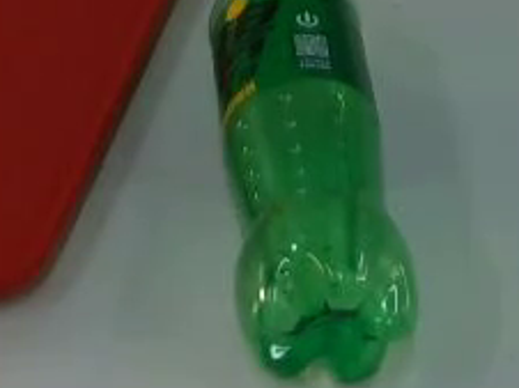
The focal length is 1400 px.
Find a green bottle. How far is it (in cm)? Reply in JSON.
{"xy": [327, 285], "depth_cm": 45.8}
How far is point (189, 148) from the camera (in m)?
0.565
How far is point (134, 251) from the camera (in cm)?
52.9
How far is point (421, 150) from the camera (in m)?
0.563
